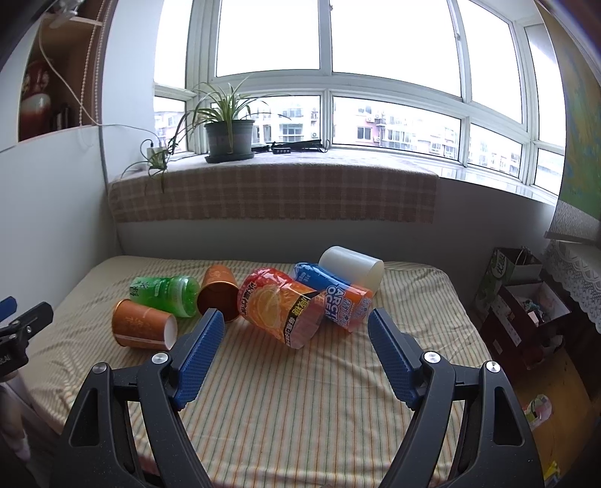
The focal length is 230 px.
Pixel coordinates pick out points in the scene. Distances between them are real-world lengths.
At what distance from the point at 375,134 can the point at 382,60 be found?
48.7 centimetres

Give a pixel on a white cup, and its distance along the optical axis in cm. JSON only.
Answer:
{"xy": [353, 267], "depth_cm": 34.9}

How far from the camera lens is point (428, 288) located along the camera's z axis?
382mm

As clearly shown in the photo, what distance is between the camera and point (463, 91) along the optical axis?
0.902 meters

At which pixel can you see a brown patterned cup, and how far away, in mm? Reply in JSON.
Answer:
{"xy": [142, 329], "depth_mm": 243}

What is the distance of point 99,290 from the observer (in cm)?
37.4

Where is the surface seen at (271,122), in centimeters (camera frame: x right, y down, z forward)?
(-13.8, -71.3, 115.6)

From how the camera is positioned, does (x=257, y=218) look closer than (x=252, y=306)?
No

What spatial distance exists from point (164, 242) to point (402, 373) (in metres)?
0.685

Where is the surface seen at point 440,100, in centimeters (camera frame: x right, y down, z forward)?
(84.7, -88.2, 94.9)

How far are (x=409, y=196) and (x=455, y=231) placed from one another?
19.2 cm

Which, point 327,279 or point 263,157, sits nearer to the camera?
point 327,279

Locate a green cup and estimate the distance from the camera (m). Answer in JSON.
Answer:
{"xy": [165, 295], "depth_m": 0.304}

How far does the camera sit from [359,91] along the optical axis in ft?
3.273

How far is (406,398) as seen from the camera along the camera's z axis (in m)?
0.062

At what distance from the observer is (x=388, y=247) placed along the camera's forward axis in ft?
1.873

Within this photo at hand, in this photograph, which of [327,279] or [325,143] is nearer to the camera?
[327,279]

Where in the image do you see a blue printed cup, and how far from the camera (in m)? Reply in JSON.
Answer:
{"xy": [332, 295], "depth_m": 0.310}

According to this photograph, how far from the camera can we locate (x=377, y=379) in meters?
0.239

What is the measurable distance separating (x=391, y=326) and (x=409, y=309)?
11.78 inches

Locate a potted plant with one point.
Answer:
(229, 139)

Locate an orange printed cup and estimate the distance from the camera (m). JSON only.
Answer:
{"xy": [280, 306], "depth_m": 0.267}

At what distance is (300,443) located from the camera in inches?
6.85
